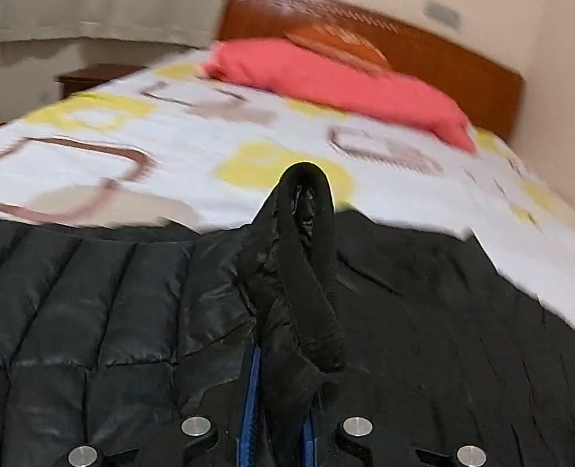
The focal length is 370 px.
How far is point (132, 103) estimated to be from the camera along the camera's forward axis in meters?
0.667

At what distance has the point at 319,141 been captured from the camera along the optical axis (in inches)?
26.93

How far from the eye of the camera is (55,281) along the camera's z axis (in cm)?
19.4

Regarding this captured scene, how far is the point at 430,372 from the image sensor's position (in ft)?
0.722

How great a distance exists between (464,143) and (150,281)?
1067 millimetres

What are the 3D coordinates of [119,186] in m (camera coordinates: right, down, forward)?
(-0.184, -0.055, 0.375)

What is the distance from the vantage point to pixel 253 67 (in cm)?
102.9

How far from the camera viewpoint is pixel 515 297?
33.2 centimetres

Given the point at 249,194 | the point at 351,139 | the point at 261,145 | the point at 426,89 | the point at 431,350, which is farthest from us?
the point at 426,89

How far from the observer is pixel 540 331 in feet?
0.983

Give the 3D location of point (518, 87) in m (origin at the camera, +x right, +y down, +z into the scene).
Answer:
(1.068, -0.705, 1.369)

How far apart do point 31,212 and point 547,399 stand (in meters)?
0.495

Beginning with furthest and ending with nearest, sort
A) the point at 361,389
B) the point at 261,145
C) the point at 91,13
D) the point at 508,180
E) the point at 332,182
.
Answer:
the point at 91,13, the point at 508,180, the point at 261,145, the point at 332,182, the point at 361,389

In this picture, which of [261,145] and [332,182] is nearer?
[332,182]

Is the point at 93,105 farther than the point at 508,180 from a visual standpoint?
No

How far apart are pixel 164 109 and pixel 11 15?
5.572 feet

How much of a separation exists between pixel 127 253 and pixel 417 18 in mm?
1624

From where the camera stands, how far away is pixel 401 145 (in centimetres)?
83.1

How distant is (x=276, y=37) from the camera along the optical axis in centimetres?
138.9

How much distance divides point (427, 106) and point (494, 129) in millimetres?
680

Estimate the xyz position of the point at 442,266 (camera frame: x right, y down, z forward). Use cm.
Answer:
(15.3, 3.1, 34.2)

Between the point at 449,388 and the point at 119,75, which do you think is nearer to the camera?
the point at 449,388

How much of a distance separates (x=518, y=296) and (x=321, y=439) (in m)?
0.361
